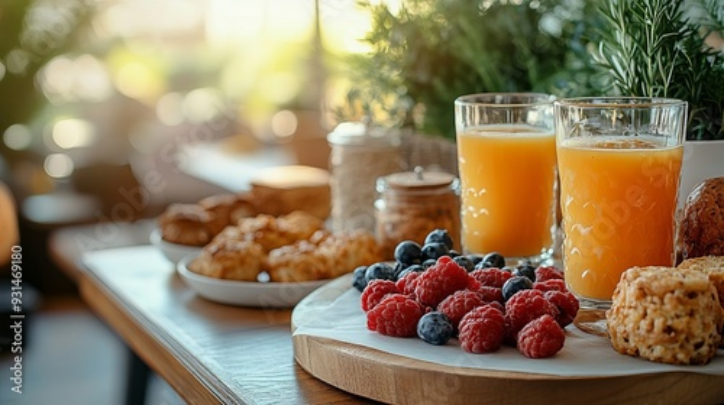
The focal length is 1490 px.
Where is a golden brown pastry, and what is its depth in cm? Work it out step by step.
Pixel: (323, 256)
Edge pixels: (265, 268), (378, 245)
Apparent size = √((378 - 265)² + (268 - 245)²) = 115 px
Real size ≈ 10.5 cm
Distance = focal length · real size / apparent size = 1490 · 10.5 / 115 = 136.0 cm
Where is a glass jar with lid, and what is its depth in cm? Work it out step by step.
Pixel: (359, 171)
Edge pixels: (345, 229), (371, 128)
Apparent size = √((371 - 345)² + (229 - 128)²) = 104 px
Real size ≈ 10.7 cm
Distance = focal length · real size / apparent size = 1490 · 10.7 / 104 = 153.3 cm
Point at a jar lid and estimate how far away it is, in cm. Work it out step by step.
Pixel: (364, 135)
Edge pixels: (329, 133), (400, 138)
Apparent size = √((400 - 329)² + (138 - 133)²) = 71 px
Real size ≈ 7.3 cm
Distance = focal length · real size / apparent size = 1490 · 7.3 / 71 = 153.2 cm
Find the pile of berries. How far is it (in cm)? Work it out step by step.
Pixel: (465, 300)
Edge pixels: (352, 282), (575, 314)
Apparent size = √((575 - 352)² + (314 - 282)²) = 225 px
Real size ≈ 16.7 cm
Distance = focal length · real size / apparent size = 1490 · 16.7 / 225 = 110.6 cm
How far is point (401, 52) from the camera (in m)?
1.59
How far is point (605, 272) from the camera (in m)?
1.17
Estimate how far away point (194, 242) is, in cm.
149.4
